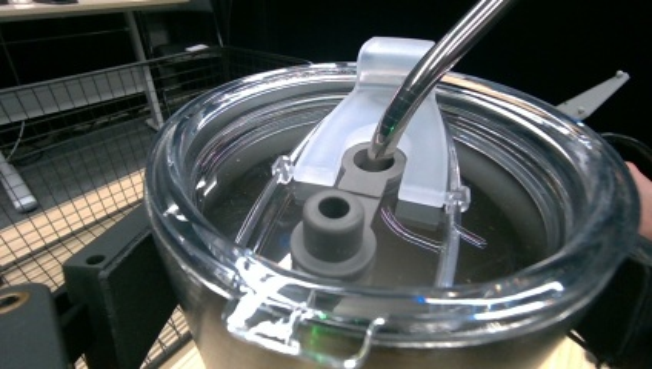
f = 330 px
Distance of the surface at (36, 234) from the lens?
14.2 in
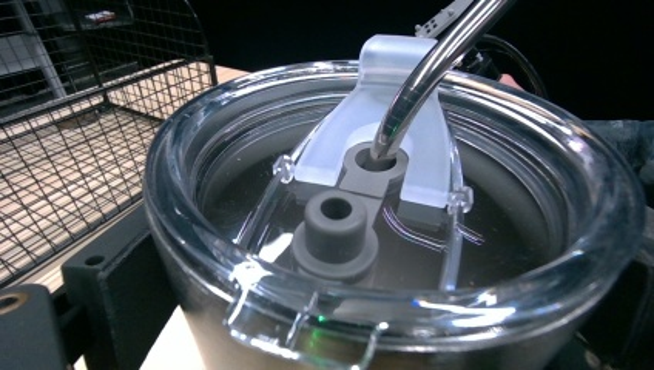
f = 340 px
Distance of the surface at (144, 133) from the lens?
15.3 in
